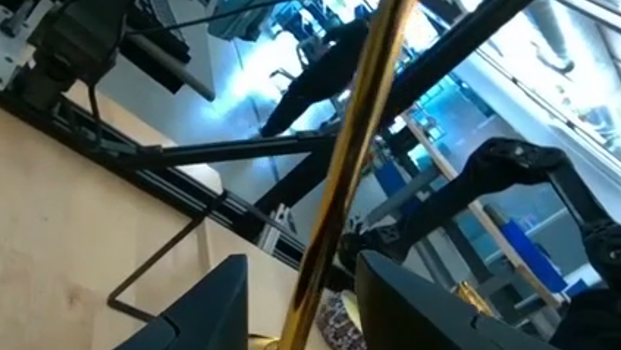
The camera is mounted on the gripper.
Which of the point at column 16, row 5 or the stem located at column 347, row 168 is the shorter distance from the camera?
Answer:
the stem located at column 347, row 168
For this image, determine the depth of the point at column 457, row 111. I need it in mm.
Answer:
5188 millimeters
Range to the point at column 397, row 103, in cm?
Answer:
67.8 centimeters
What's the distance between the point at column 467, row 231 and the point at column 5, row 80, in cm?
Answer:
412.9 centimeters
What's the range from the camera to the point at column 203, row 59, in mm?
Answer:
1030 millimeters
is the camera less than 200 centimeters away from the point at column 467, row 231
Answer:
no
